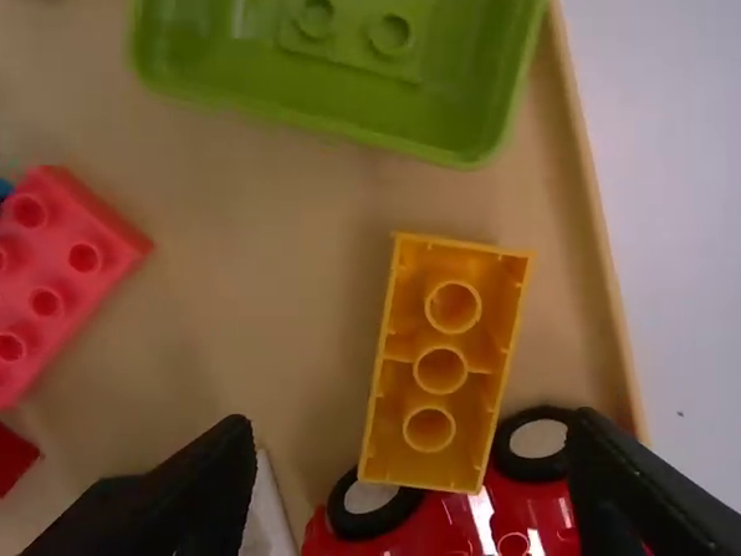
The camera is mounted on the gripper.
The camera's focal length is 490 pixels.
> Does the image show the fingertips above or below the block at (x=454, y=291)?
In the image, the fingertips are below the block at (x=454, y=291).
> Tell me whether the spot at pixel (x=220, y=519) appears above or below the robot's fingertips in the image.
The spot at pixel (x=220, y=519) appears below the robot's fingertips in the image.
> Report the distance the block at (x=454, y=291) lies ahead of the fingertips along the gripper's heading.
3.7cm forward.
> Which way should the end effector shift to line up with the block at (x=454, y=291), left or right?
From what I can see, right.
